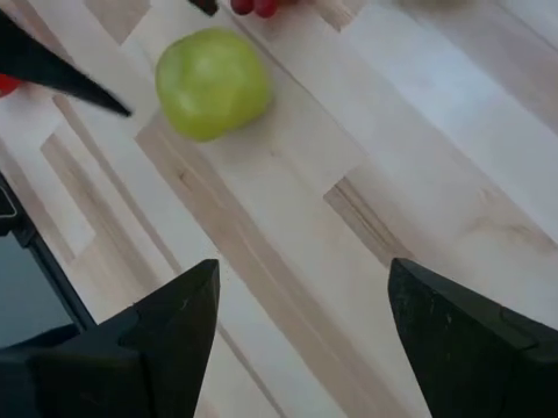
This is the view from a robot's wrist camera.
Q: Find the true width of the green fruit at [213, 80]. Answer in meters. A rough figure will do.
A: Looks like 0.07 m.
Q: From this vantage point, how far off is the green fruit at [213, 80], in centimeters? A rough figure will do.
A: Estimated at 24 cm.
